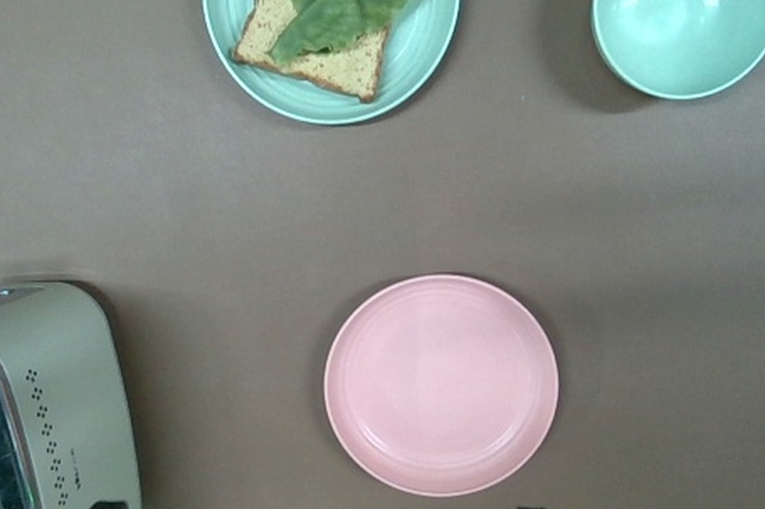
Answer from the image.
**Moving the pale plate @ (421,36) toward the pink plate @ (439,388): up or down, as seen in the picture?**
down

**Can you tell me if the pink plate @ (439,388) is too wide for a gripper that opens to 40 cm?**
No.

